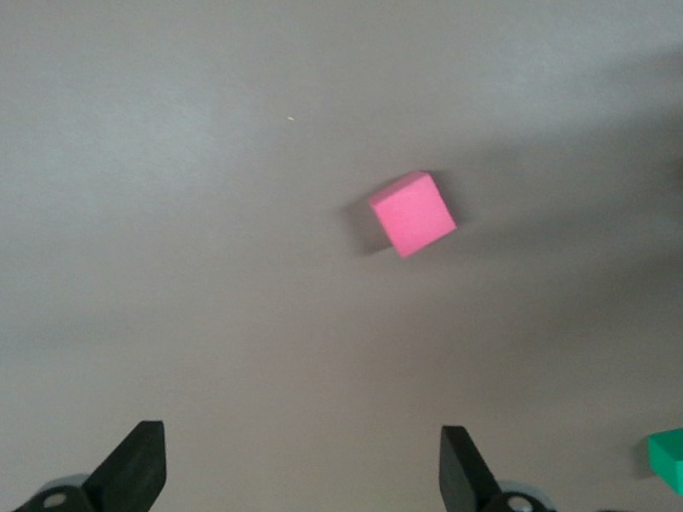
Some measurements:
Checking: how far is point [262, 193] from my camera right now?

499 mm.

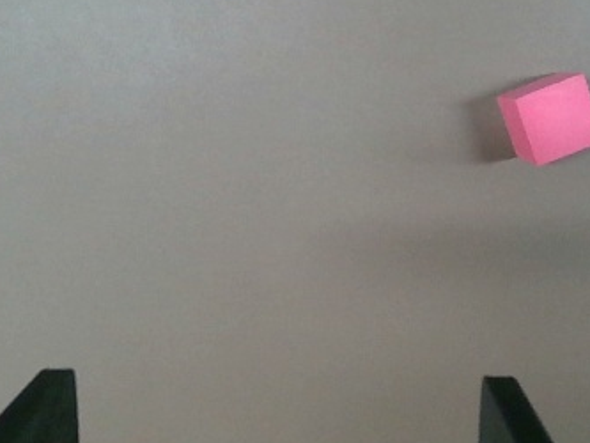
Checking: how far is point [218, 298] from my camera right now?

656 mm.

